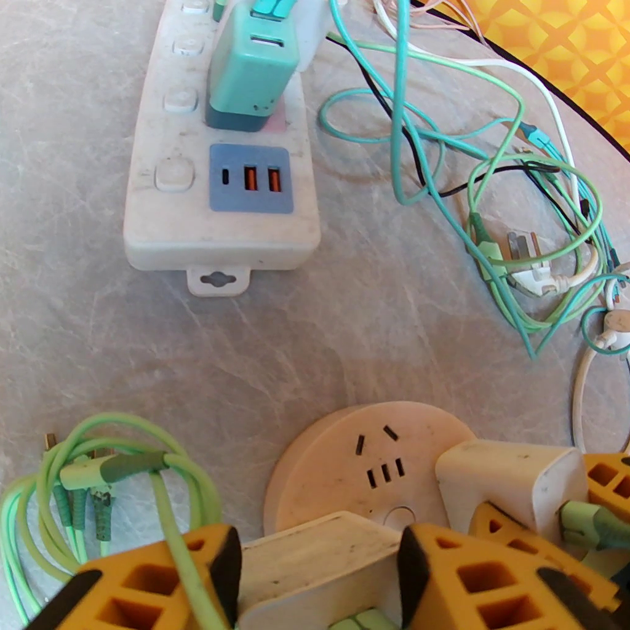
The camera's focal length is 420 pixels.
If the white power strip slid into the round beige socket, which way would the round beige socket get knocked from the camera's view, right or left?
Right
Seen from the reverse side of a transparent slide of this photo, which side of the teal charger is the round beige socket on: left or right?
Left
Would the white power strip have a bigger row number than the round beige socket in an image array where row 0 is the top?
No
